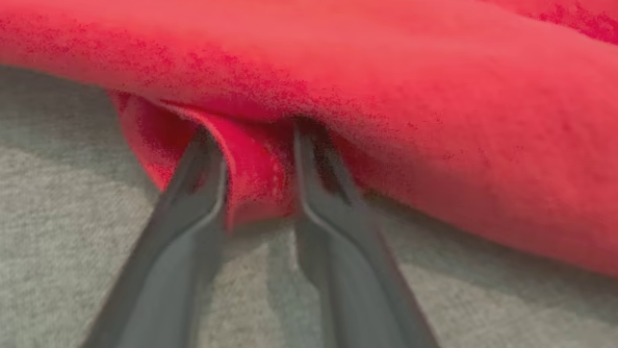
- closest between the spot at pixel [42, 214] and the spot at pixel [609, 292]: The spot at pixel [42, 214].
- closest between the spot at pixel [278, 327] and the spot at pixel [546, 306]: The spot at pixel [278, 327].
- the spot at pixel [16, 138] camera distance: 10.0 centimeters.
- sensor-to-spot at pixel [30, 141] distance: 10.1 centimeters.
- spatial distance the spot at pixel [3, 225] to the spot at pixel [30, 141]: 2.1 centimeters.
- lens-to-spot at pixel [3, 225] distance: 8.9 centimeters.
